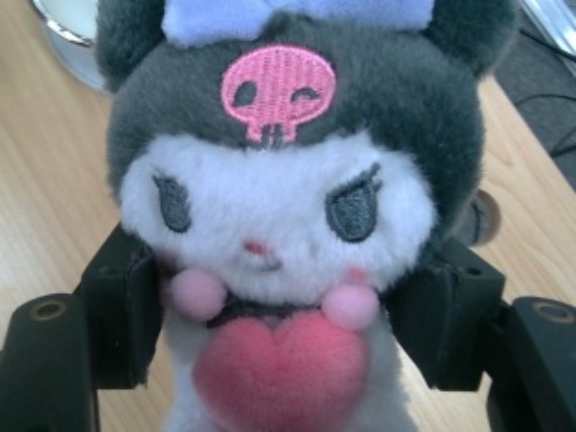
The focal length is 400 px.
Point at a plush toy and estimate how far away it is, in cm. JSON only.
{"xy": [298, 126], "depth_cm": 6.8}
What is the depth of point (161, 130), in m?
0.073
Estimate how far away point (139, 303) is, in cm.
7.6
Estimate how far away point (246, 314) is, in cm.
8.2
